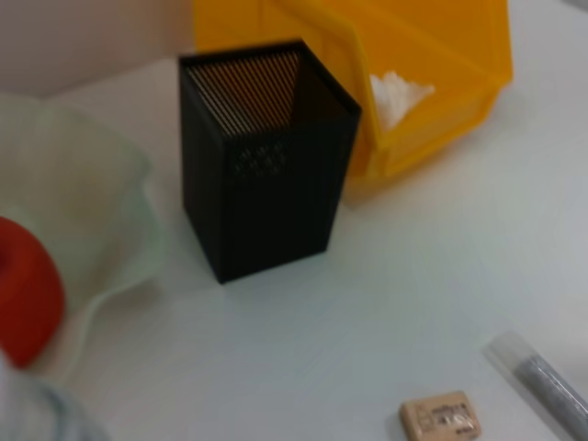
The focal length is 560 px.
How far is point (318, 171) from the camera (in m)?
0.284
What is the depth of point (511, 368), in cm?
30.5
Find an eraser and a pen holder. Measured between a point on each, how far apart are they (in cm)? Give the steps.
Eraser: pixel (441, 415), depth ≈ 26.9 cm
Pen holder: pixel (262, 183), depth ≈ 27.3 cm
Offset in the image plane ≈ 14.0 cm
Depth offset = 27.3 - 26.9 = 0.4 cm
Distance = sqrt(offset in the image plane^2 + depth offset^2) = sqrt(14.0^2 + 0.4^2) = 14.0 cm
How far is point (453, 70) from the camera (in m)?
0.410
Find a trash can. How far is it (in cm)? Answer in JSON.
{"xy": [432, 47], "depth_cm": 42.1}
